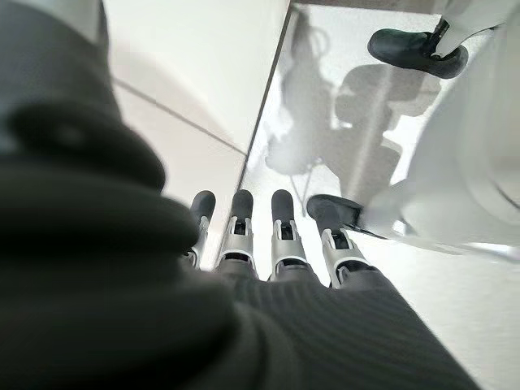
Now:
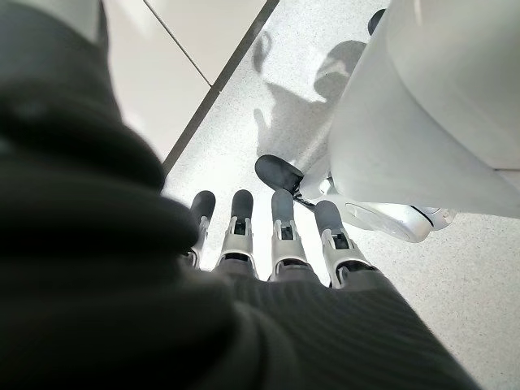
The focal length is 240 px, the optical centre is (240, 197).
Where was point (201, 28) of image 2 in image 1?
[232, 120]
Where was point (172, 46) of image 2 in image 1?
[217, 146]
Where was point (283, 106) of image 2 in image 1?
[316, 148]
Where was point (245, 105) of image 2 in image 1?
[280, 159]
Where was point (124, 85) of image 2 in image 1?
[191, 193]
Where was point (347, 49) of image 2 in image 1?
[357, 78]
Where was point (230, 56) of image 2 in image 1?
[256, 126]
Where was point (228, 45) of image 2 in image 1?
[253, 120]
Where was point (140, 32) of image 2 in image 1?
[195, 150]
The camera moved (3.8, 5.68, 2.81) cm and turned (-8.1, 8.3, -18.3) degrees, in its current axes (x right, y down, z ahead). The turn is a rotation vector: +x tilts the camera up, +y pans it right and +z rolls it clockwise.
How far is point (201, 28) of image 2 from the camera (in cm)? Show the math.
In image 1: (232, 120)
Lens distortion: small
Corrected for the turn = (232, 120) rotated by (8.1, -8.3, 18.3) degrees = (228, 76)
Disparity in y = 76 - 28 = 48 px
Pixels from centre = 76 - 197 = -121 px
Depth = (focal length * move down - pixels from centre * move ahead) / disparity = (240 * 5.68 - (-121) * 2.81) / 48 = (1363.2 - (-340.01)) / 48 = 1703.21 / 48 = 35.5 cm
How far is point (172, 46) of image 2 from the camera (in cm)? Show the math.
In image 1: (217, 146)
Lens distortion: small
Corrected for the turn = (217, 146) rotated by (8.1, -8.3, 18.3) degrees = (204, 98)
Disparity in y = 98 - 46 = 52 px
Pixels from centre = 98 - 197 = -99 px
Depth = (focal length * move down - pixels from centre * move ahead) / disparity = (240 * 5.68 - (-99) * 2.81) / 52 = (1363.2 - (-278.19)) / 52 = 1641.39 / 52 = 31.6 cm
